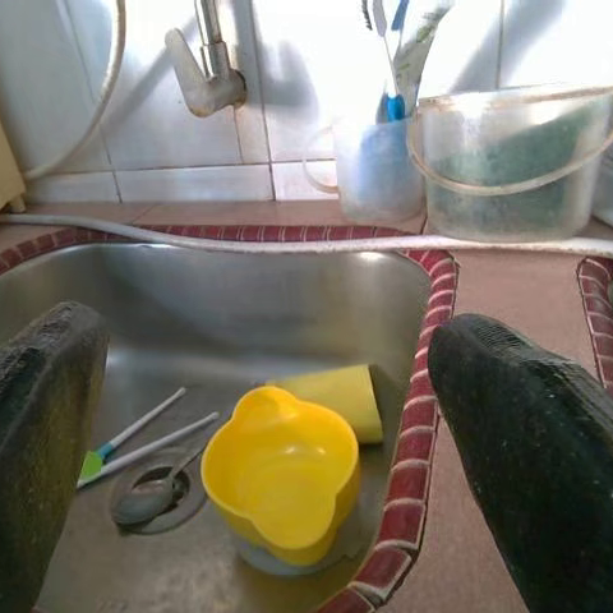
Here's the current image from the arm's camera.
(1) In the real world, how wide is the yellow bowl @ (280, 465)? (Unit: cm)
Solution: 10.8 centimeters
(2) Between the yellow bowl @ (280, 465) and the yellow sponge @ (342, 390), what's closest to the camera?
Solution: The yellow bowl
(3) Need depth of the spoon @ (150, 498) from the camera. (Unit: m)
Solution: 0.416 meters
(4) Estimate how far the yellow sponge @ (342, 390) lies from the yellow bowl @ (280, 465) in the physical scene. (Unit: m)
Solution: 0.092 meters
